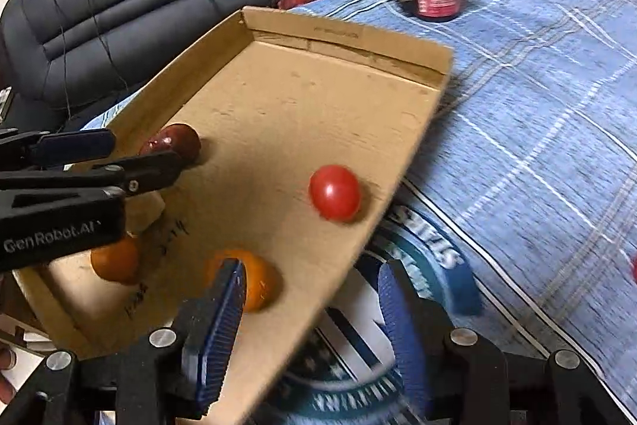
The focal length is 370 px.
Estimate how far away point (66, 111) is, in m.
1.059
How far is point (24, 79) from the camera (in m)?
0.971
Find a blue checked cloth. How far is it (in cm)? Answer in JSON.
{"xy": [561, 152], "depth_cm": 20.9}
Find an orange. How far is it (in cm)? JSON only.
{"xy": [114, 262], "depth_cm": 19.1}
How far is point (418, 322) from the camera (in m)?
0.084
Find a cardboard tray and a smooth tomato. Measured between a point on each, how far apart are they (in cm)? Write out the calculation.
Cardboard tray: at (282, 96), depth ≈ 28.5 cm
Smooth tomato: at (334, 187), depth ≈ 19.2 cm
Difference across the image ≈ 7.7 cm
Depth difference = 28.5 - 19.2 = 9.3 cm
Total distance = √(difference across the image² + depth difference²) = √(7.7² + 9.3²) = 12.1 cm
